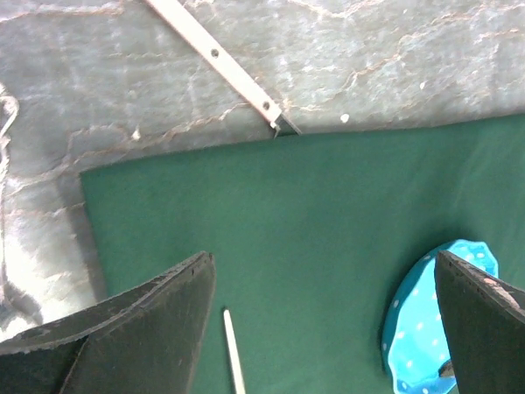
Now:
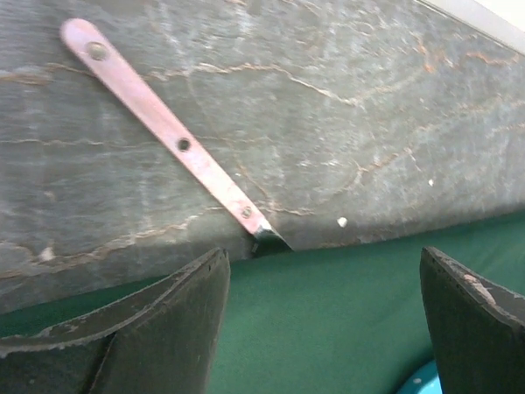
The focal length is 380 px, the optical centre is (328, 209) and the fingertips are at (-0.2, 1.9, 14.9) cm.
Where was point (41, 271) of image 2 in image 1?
[134, 146]
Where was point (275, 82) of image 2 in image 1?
[276, 3]
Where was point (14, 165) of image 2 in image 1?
[109, 72]
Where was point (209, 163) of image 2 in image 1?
[235, 69]
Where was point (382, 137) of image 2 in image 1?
[372, 45]
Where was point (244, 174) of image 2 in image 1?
[262, 77]
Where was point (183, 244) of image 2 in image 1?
[223, 132]
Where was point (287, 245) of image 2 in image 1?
[300, 133]
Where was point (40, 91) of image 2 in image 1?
[119, 19]
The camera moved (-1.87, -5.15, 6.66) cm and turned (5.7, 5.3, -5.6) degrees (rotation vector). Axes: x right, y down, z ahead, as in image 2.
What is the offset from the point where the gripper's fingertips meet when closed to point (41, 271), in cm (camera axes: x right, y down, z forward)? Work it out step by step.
In image 1: (134, 146)
Lens distortion: small
Without the rotation = (134, 146) rotated by (-5.7, -5.3, 5.6) degrees = (96, 161)
Disparity in y = 161 - 271 = -110 px
Pixels from centre = 161 - 209 = -48 px
Depth = (focal length × move down - pixels from centre × move ahead) / disparity = (380 × (-5.15) - (-48) × 6.66) / (-110) = (-1957 - (-319.68)) / (-110) = -1637.32 / (-110) = 14.9 cm
Right of the camera ≈ -11.4 cm
Down from the camera ≈ 2.5 cm
From the fingertips = (right, down, depth) - fingertips = (-11.4, 2.5, 14.9) - (-0.2, 1.9, 14.9) = (-11.2, 0.6, 0.0) cm
Between the fingers? no
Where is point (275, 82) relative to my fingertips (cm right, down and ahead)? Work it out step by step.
In image 1: (276, 3)
Lens distortion: small
Without the rotation = (276, 3) rotated by (-5.7, -5.3, 5.6) degrees = (261, 41)
Disparity in y = 41 - 82 = -41 px
Pixels from centre = 41 - 209 = -168 px
Depth = (focal length × move down - pixels from centre × move ahead) / disparity = (380 × (-5.15) - (-168) × 6.66) / (-41) = (-1957 - (-1118.88)) / (-41) = -838.12 / (-41) = 20.4 cm
Right of the camera = (x - centre x) × depth / focal length = (275 - 328) × 20.4 / 380 = -2.8 cm
Down from the camera = (y - centre y) × depth / focal length = (82 - 209) × 20.4 / 380 = -6.8 cm
From the fingertips = (right, down, depth) - fingertips = (-2.8, -6.8, 20.4) - (-0.2, 1.9, 14.9) = (-2.6, -8.7, 5.5) cm
Between the fingers? no
